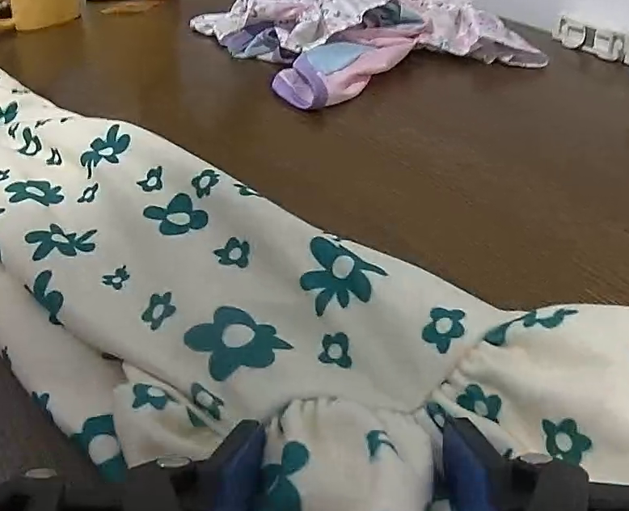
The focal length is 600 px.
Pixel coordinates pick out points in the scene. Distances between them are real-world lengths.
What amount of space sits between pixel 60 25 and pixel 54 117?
425 mm

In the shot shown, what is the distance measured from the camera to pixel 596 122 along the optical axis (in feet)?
1.284

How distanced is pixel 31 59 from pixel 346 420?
22.46 inches

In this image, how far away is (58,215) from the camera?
25.0cm

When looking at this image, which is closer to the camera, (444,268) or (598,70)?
(444,268)

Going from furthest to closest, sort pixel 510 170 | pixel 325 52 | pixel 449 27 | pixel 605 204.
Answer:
pixel 449 27 > pixel 325 52 > pixel 510 170 > pixel 605 204

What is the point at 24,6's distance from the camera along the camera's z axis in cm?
66.2

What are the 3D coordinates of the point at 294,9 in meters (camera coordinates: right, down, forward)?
(-0.018, -0.200, 0.462)

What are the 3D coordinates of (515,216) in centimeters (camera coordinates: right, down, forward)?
(9.7, -2.0, 28.2)

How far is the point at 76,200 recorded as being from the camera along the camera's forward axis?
0.856 ft

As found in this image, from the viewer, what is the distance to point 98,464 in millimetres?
153

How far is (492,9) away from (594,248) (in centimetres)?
52.5

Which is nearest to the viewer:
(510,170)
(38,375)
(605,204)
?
(38,375)

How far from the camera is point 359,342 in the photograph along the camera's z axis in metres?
0.164

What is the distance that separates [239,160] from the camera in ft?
1.092

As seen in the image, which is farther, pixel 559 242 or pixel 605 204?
pixel 605 204

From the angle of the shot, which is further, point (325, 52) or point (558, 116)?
point (325, 52)

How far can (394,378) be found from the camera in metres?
0.153

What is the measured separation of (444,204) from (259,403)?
17.5cm

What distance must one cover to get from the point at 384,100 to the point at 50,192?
23.6 cm

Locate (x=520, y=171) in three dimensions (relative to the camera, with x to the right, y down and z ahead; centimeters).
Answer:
(11.4, -4.7, 32.1)

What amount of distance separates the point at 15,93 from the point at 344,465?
1.226 ft

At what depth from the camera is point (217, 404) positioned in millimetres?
150
